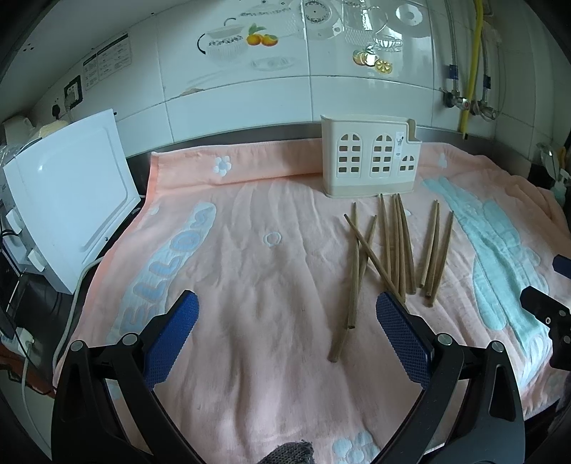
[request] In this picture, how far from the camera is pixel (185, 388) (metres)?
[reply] 0.145
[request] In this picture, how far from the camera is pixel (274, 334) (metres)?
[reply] 0.193
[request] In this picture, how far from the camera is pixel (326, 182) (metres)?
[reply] 0.392
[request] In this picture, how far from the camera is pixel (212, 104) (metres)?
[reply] 0.406
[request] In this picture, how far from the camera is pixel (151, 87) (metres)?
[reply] 0.354
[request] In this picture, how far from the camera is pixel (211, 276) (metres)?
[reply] 0.259
